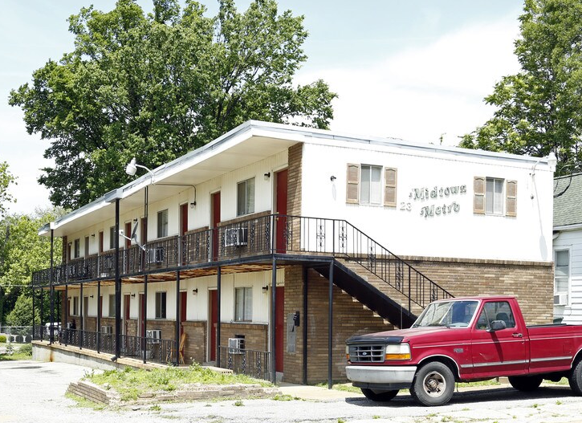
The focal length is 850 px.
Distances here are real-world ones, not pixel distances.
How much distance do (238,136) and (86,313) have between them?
31827 mm

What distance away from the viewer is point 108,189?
47.9 metres

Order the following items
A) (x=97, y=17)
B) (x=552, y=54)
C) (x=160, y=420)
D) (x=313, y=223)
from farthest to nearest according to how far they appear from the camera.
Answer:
(x=97, y=17) > (x=552, y=54) > (x=313, y=223) > (x=160, y=420)

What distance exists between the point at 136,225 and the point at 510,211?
18.2 m

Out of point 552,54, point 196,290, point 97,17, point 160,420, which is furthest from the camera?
point 97,17

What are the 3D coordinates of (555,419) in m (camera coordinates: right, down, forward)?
(4.09, 3.22, 13.11)

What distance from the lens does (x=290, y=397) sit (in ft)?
58.5

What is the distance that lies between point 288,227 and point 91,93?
29118mm

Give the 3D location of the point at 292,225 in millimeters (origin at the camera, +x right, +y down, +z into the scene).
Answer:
(42, 359, 22357)

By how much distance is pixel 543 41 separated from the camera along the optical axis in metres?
47.4

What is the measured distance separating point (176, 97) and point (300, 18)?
8944 millimetres

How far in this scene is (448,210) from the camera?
81.4 feet

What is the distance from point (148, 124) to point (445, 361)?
3594 centimetres

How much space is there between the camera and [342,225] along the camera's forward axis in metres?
22.9

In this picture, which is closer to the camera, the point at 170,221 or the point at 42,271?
the point at 170,221

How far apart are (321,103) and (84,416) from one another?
1459 inches

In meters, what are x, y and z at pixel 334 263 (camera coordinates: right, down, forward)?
(1.09, 1.31, 21.36)

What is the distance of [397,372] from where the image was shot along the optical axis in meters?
15.3

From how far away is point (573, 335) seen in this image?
648 inches

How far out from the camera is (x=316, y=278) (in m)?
23.1

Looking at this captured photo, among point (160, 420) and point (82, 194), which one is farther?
point (82, 194)

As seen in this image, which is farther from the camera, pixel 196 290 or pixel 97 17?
pixel 97 17

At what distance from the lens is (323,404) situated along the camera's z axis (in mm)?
16559
